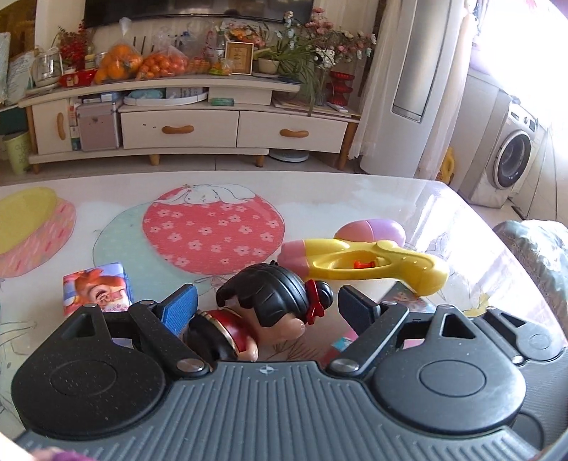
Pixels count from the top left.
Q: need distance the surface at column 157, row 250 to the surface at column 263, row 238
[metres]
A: 0.076m
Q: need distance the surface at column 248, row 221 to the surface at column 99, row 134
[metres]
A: 1.153m
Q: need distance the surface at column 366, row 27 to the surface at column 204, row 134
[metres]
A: 1.148m
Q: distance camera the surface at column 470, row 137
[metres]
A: 1.251m
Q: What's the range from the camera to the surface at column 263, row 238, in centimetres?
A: 19.0cm
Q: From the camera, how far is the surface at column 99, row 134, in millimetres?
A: 938mm
